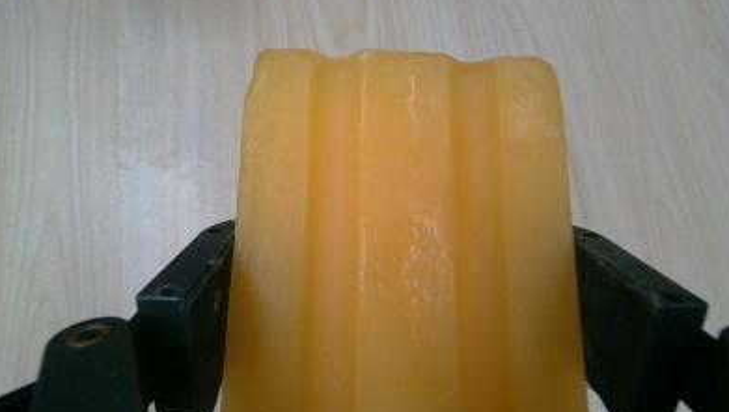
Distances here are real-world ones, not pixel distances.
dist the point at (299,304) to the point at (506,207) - 4 centimeters
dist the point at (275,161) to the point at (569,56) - 26 centimeters
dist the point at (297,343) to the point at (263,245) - 2 centimeters
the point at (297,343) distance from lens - 8 centimeters
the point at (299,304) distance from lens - 8 centimeters
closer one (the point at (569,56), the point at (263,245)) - the point at (263,245)
